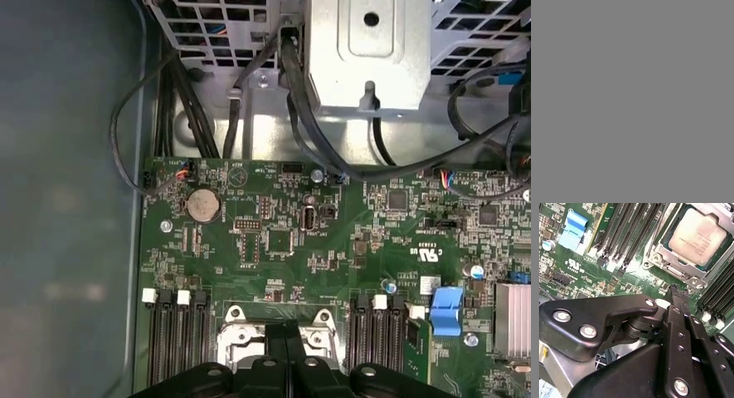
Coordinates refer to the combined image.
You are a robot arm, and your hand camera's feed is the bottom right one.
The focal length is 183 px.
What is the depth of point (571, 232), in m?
0.170
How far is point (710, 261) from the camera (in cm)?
18.4
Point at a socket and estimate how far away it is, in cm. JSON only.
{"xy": [692, 282], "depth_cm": 19.3}
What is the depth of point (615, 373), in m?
0.063
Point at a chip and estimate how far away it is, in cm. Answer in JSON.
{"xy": [698, 235], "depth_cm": 16.6}
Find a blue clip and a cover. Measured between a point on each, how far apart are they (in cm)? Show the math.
Blue clip: at (573, 228), depth ≈ 16.8 cm
Cover: at (662, 246), depth ≈ 17.3 cm
Difference in the image plane ≈ 8.4 cm
Depth difference = 17.3 - 16.8 = 0.5 cm
Distance = √(difference in the image plane² + depth difference²) = √(8.4² + 0.5²) = 8.4 cm
